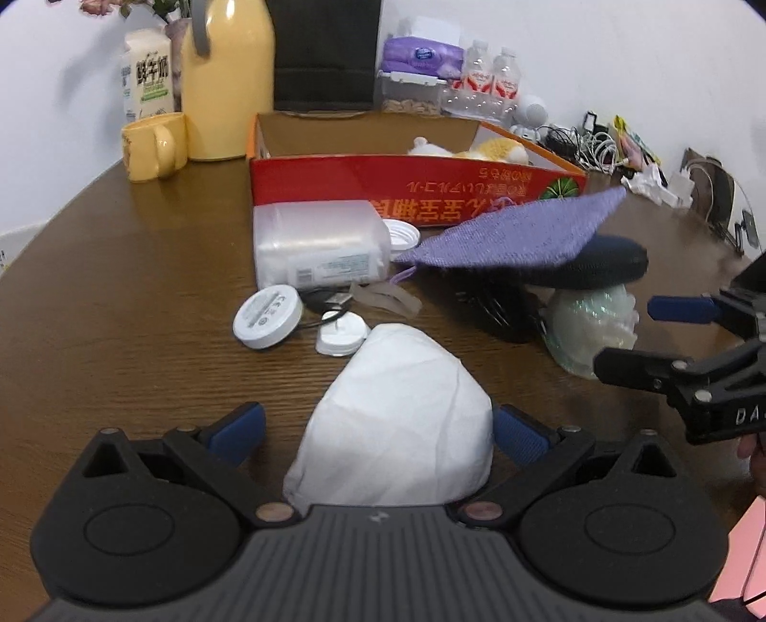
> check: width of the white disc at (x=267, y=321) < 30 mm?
no
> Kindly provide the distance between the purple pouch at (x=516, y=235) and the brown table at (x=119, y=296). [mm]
265
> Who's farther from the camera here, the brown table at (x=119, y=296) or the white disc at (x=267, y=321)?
brown table
